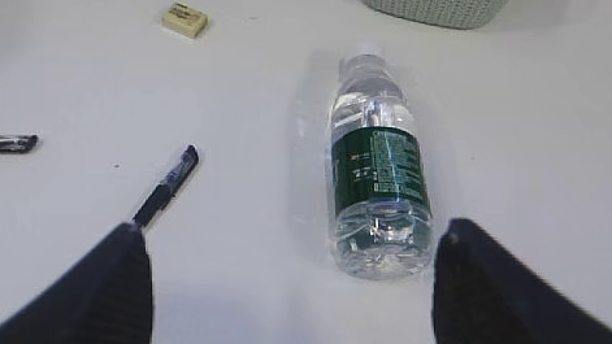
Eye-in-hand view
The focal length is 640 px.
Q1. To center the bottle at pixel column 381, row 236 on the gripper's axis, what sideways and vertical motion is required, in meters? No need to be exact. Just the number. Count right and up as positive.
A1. (0.06, -0.15)

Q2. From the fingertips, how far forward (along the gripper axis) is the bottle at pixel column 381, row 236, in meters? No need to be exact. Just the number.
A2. 0.21

